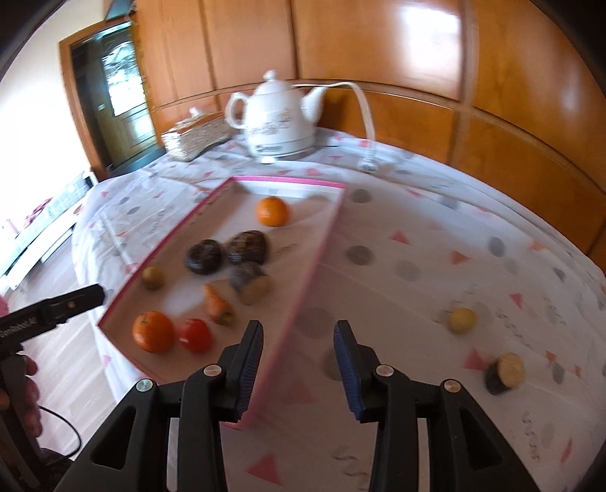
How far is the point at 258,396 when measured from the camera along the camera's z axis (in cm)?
15.5

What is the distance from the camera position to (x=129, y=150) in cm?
286.6

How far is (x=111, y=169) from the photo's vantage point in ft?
8.891

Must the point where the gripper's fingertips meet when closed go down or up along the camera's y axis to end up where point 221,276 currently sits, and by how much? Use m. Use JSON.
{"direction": "up", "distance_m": 0.023}

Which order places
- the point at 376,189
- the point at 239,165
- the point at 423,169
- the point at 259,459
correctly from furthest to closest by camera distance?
the point at 239,165 > the point at 423,169 > the point at 376,189 > the point at 259,459

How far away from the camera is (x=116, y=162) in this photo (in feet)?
9.081

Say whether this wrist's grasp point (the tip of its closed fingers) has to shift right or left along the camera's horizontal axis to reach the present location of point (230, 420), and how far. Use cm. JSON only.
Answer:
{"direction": "left", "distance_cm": 2.3}

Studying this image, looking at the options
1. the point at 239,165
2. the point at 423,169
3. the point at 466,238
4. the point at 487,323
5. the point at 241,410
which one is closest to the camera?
the point at 241,410

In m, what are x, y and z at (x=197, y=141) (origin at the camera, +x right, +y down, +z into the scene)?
(-0.272, -0.333, 0.530)

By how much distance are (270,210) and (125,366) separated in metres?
0.242

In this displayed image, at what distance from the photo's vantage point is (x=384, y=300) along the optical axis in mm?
209

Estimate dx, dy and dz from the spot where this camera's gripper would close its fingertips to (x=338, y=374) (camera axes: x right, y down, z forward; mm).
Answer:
(31, 50, 37)

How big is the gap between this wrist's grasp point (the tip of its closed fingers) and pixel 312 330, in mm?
68

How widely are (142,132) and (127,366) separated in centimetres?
438.4

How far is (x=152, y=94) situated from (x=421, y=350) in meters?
1.608

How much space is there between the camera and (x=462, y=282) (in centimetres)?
21.6

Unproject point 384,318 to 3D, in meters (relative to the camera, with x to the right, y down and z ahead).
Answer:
(0.078, 0.049, 0.196)

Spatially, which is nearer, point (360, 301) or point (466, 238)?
point (360, 301)

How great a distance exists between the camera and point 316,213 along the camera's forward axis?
0.982ft

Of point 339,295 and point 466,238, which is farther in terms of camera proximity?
point 466,238

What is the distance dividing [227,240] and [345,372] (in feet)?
0.762

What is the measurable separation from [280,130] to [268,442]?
0.462 metres

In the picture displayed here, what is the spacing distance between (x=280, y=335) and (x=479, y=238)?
296 millimetres

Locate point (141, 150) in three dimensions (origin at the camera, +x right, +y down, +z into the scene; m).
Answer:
(-2.724, -1.986, 3.043)

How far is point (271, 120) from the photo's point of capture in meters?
0.378

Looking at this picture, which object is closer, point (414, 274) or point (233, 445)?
point (233, 445)

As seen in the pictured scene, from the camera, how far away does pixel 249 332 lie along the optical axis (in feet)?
0.337
